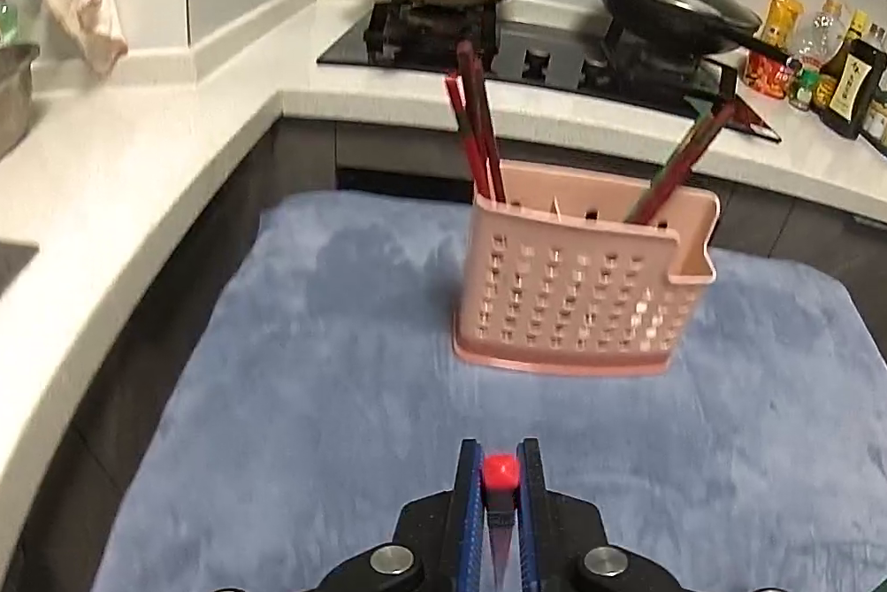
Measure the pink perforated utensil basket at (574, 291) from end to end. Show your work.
Physical size ≈ 16.1 cm
Edge pixels: (573, 375), (603, 173)
Apparent size = √((603 − 573)² + (375 − 173)²) = 204 px
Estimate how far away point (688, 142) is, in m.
0.36
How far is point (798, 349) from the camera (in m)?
0.50
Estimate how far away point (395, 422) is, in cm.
37.8
